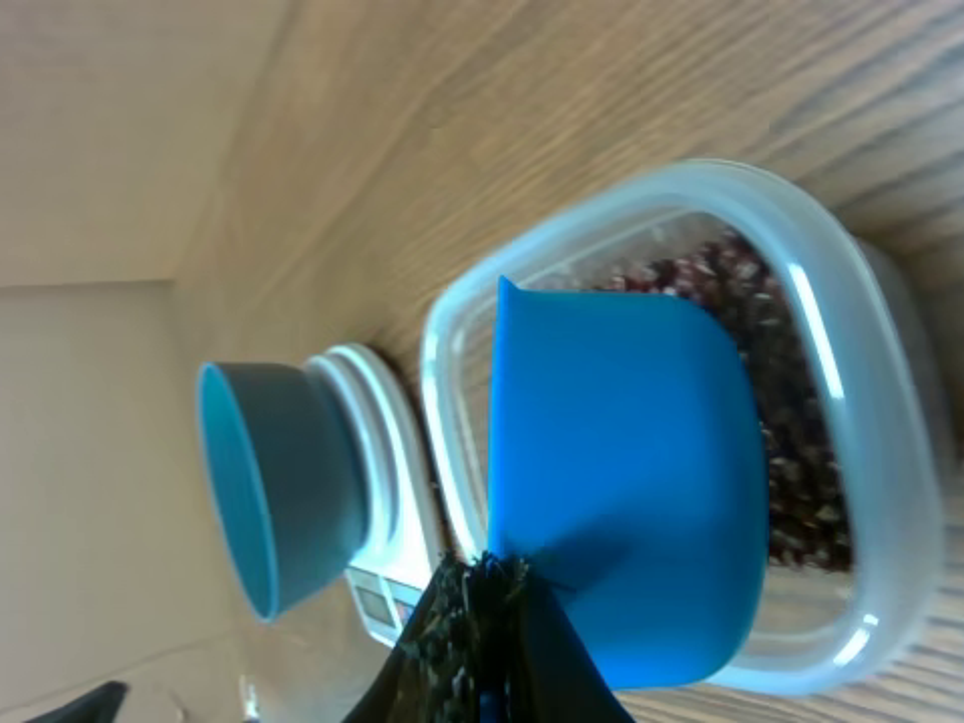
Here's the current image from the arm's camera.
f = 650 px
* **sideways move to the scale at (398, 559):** 7.1 centimeters to the left
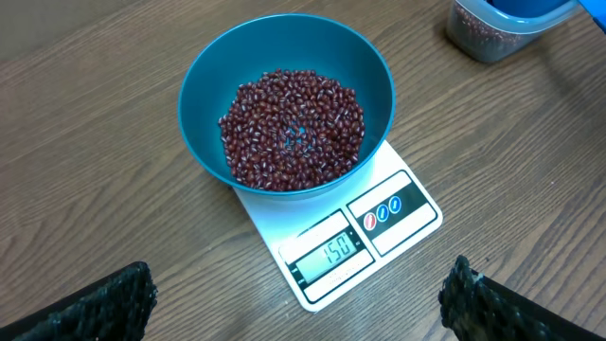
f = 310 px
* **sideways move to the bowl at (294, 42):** 0.9 centimeters to the left
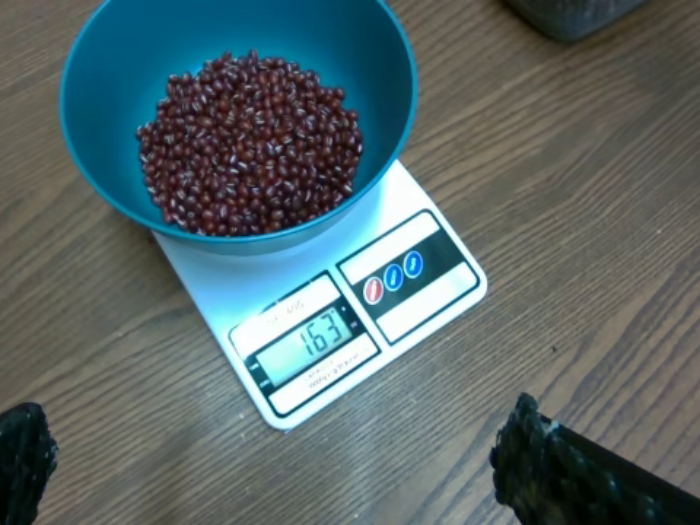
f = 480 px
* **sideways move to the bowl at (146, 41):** 7.6 centimeters to the left
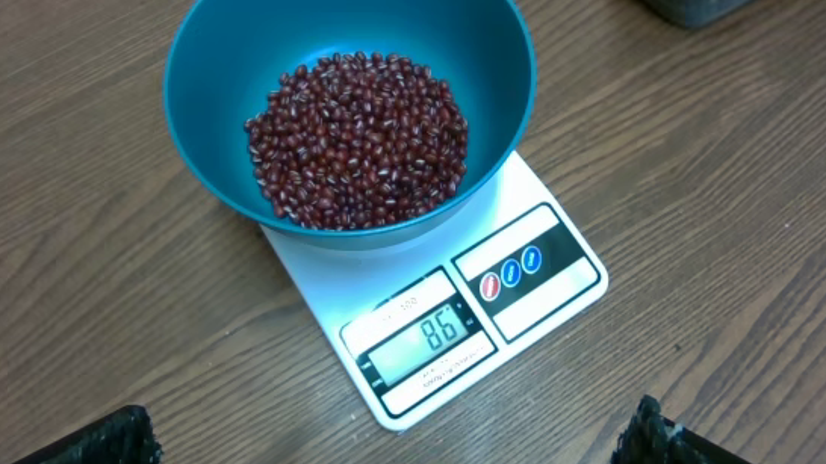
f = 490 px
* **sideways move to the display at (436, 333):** 2.2 centimeters to the right
